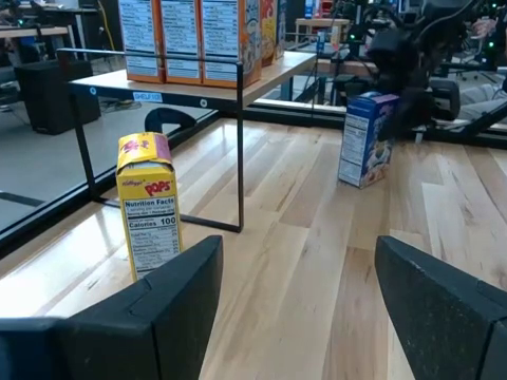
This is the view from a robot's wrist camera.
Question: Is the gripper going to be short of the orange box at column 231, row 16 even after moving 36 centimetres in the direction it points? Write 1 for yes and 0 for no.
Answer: 0

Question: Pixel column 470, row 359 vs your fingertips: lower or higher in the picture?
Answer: Lower.

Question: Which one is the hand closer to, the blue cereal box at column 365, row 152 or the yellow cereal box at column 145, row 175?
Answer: The yellow cereal box.

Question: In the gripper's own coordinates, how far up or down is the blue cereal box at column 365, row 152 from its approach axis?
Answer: Down 4.9 centimetres.

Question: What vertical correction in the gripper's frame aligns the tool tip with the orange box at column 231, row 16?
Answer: Up 10.2 centimetres.

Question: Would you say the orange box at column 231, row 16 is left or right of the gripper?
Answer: Left.

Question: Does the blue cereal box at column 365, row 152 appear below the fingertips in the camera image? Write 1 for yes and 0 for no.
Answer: 0.

